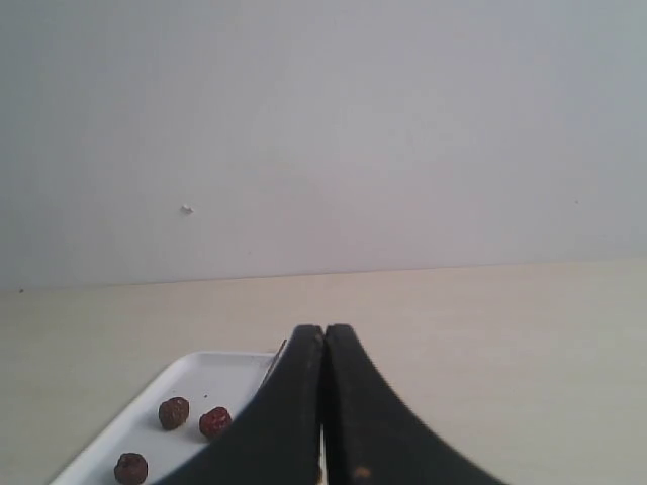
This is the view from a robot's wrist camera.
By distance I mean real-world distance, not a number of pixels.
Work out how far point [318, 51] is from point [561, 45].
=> Estimated: 11 inches.
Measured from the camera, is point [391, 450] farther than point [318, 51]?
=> no
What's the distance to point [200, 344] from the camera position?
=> It's roughly 24 inches from the lens.
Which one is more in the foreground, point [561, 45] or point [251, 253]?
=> Point [561, 45] is nearer the lens.
